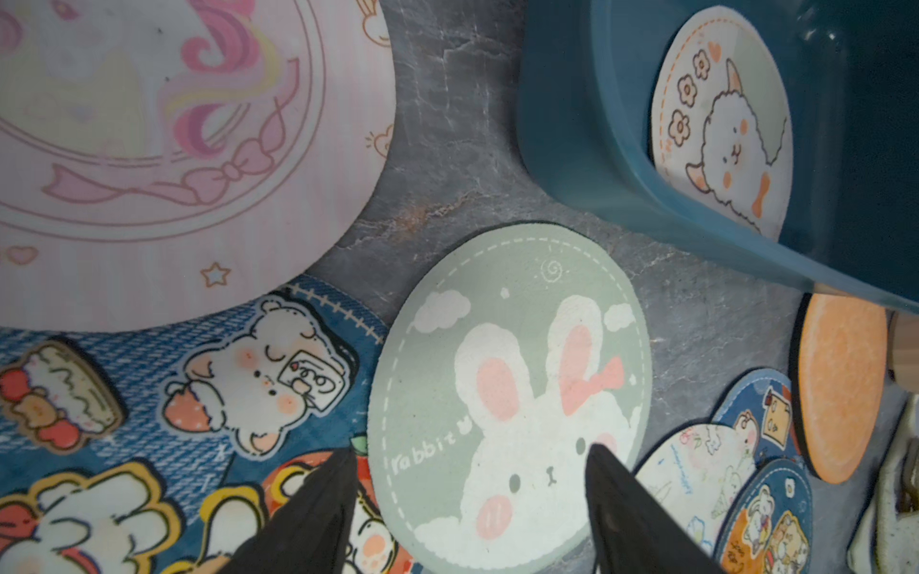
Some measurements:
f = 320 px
To line up with the gripper, the denim bear coaster at (x=238, y=367) should be shifted sideways, as seen in the image, to the right.
direction to move the denim bear coaster at (x=238, y=367) to reach the green rabbit coaster at (x=508, y=393), left or right: right
To line up with the pink unicorn coaster at (x=149, y=149), the gripper should sidestep left.
depth from camera, the green rabbit coaster at (x=508, y=393) vs the pink unicorn coaster at (x=149, y=149): farther
Toward the pink unicorn coaster at (x=149, y=149), the green rabbit coaster at (x=508, y=393) must move in the image in this vertical direction: up.
In image terms, the vertical direction the denim bear coaster at (x=238, y=367) must move to reach the pink unicorn coaster at (x=149, y=149) is up.
